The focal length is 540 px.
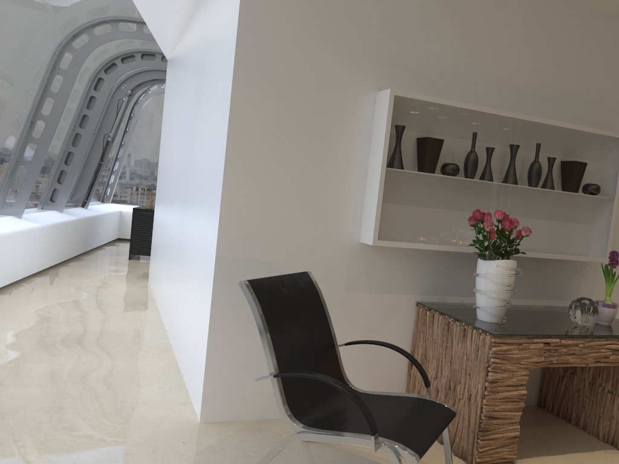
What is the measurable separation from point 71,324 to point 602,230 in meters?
4.39

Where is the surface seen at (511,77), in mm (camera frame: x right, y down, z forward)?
(1356, -1039, 3606)

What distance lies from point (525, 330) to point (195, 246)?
2.16m

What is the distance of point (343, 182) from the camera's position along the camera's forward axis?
3255mm

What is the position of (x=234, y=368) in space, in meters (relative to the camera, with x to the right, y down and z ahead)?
(-0.44, 0.80, 3.14)

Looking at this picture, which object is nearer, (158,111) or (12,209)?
(12,209)

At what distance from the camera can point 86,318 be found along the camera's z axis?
197 inches

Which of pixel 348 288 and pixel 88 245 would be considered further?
pixel 88 245

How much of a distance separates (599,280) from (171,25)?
451 centimetres

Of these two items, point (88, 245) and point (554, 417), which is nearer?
point (554, 417)

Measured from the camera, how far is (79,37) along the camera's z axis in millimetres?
6621

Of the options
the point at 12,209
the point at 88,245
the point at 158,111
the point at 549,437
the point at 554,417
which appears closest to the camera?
the point at 549,437

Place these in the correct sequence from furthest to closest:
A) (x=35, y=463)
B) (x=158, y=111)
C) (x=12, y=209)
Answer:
1. (x=158, y=111)
2. (x=12, y=209)
3. (x=35, y=463)

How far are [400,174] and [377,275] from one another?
0.67m

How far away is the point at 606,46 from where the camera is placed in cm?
387

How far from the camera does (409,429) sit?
7.33ft

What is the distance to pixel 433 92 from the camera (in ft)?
11.2

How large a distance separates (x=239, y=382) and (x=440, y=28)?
2.51 metres

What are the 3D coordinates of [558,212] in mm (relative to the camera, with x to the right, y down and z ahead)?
(1699, -134, 3653)

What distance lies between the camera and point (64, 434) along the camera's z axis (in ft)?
9.14

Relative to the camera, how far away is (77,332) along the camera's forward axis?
455cm

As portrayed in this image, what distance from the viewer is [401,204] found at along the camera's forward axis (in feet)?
10.6

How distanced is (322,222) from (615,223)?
240 cm
